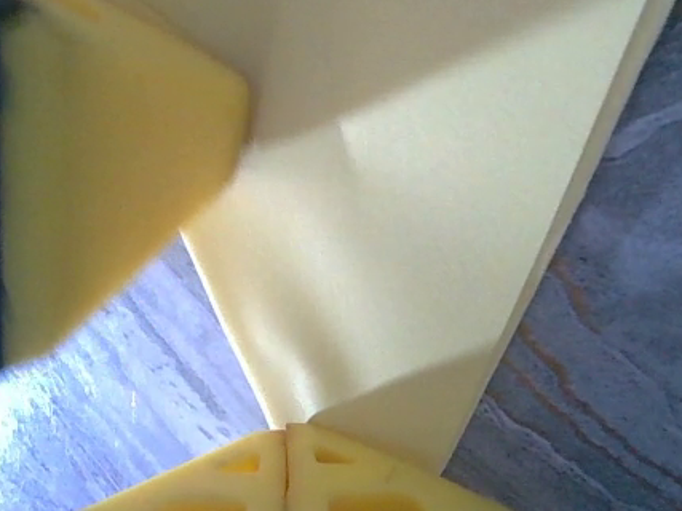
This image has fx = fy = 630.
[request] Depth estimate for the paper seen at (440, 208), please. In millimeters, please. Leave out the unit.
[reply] 74
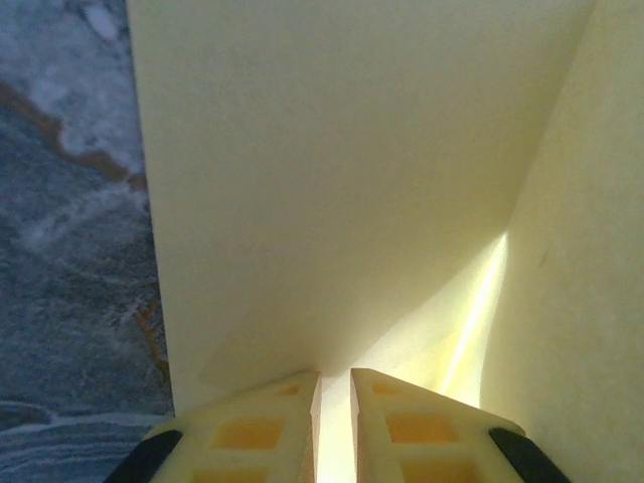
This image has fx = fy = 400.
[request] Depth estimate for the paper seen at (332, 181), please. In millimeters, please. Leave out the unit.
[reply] 63
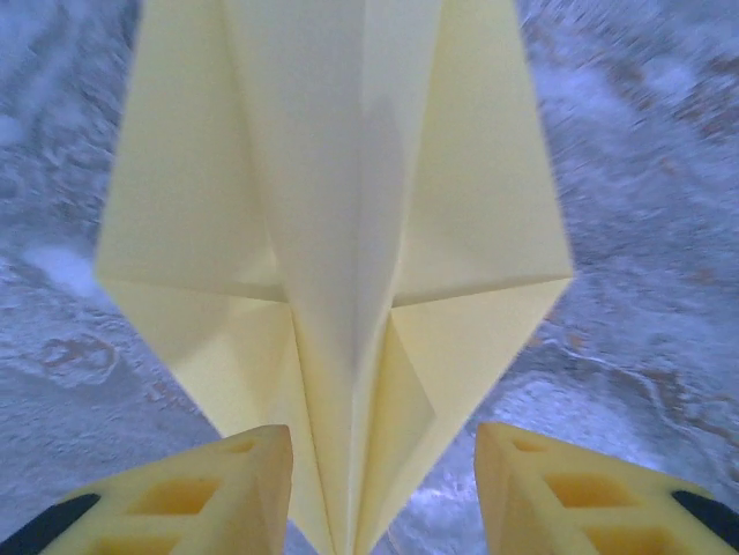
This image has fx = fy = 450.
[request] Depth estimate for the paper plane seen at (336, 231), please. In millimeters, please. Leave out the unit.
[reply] 101
